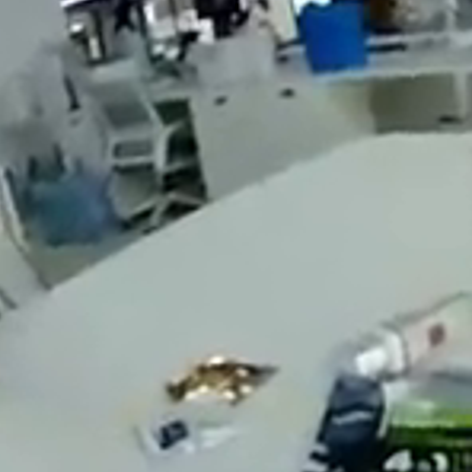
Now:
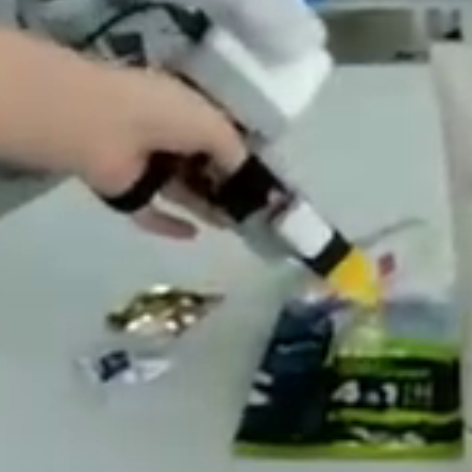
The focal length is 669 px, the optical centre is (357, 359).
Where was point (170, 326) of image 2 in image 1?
[227, 396]
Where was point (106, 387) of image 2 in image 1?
[166, 455]
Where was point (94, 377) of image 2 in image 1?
[153, 445]
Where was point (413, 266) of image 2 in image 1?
[461, 337]
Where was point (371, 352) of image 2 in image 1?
[422, 422]
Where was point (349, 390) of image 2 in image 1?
[401, 459]
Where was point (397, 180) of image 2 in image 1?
[444, 251]
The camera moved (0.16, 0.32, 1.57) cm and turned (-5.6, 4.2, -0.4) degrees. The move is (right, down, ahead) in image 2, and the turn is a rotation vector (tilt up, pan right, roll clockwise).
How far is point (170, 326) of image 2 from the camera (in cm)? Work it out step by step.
In image 1: (227, 396)
Lens distortion: small
Corrected for the turn = (227, 396) rotated by (5.6, -4.2, 0.4) degrees = (175, 330)
Shift in x = 175 - 170 = 5 px, too small to triangulate
Depth by eye ≈ 43.6 cm
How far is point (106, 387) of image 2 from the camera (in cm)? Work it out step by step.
In image 1: (166, 455)
Lens distortion: too large to triangulate
Depth by eye ≈ 38.6 cm
